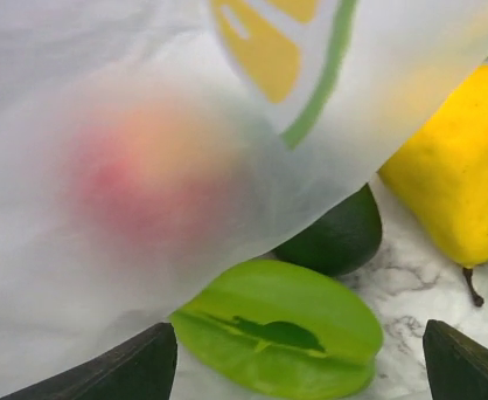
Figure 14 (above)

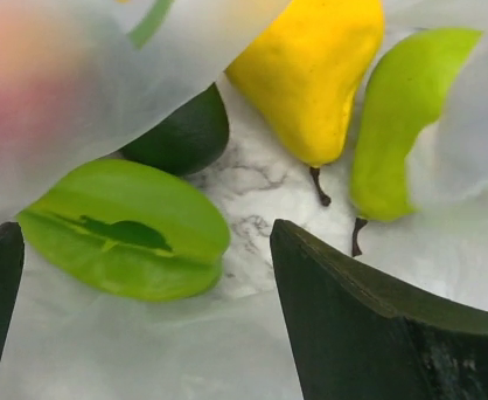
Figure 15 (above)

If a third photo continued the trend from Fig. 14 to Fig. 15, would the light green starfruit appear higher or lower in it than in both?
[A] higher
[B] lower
A
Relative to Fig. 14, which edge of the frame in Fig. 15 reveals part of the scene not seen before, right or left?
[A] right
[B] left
A
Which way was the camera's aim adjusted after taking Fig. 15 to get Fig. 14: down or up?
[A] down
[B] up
B
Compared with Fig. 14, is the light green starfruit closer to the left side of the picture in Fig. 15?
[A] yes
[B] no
A
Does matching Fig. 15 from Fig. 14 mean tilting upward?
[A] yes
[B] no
B
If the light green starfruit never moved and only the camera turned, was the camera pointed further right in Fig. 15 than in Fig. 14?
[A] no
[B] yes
B
